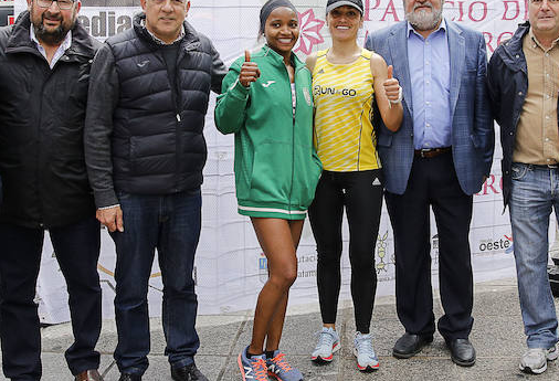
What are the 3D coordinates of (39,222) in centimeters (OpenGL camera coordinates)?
(-113, -15, -317)

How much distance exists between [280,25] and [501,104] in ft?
4.34

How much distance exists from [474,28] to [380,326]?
2.27 meters

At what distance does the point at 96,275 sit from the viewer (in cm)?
341

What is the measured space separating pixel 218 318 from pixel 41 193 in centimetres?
181

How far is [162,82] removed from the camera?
3.19 metres

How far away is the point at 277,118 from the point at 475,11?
239cm

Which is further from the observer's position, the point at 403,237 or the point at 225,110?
the point at 403,237

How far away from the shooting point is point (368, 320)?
3726mm

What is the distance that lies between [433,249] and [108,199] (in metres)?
2.76

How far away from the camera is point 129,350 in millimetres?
3404

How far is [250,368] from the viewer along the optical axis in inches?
136

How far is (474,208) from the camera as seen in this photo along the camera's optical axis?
201 inches

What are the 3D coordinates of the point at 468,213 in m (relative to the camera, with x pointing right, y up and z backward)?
(1.07, -0.13, -3.75)

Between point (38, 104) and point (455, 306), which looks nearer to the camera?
point (38, 104)

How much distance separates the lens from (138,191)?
3218 millimetres

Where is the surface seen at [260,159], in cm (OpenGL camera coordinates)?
(-9, 15, -325)

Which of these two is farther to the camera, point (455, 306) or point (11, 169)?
point (455, 306)

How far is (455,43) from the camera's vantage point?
362 cm

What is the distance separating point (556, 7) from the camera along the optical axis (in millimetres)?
3313

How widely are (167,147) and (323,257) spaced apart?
3.44ft
